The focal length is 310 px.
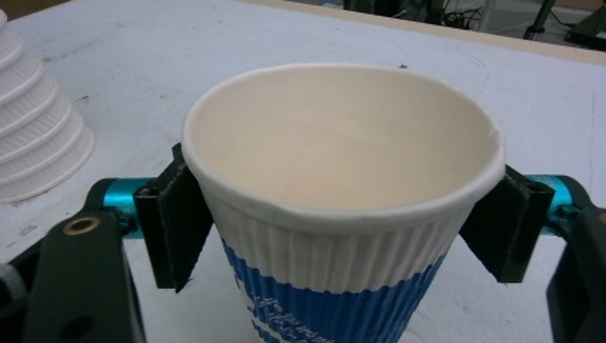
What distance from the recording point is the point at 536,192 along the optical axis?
0.07 metres

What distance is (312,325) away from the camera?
0.259 ft

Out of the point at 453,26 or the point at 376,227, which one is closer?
the point at 376,227

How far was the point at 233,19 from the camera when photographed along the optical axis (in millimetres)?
384

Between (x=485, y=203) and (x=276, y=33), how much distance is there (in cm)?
31.4

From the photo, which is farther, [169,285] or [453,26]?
[453,26]

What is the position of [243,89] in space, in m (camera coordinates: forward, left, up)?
(0.100, 0.019, 0.026)

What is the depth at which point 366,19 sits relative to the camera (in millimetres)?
361

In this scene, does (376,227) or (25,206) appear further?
(25,206)

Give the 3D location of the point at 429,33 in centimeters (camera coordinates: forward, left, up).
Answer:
(32.1, -13.2, 14.3)

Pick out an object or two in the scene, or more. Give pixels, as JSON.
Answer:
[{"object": "cup", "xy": [343, 207]}]

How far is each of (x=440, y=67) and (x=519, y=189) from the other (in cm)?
22.7

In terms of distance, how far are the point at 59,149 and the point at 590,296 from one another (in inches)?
10.01

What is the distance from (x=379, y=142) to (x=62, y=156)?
8.01 inches

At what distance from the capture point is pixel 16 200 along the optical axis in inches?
7.63

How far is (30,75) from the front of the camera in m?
0.18

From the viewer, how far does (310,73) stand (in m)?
0.11

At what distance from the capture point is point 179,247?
0.08m
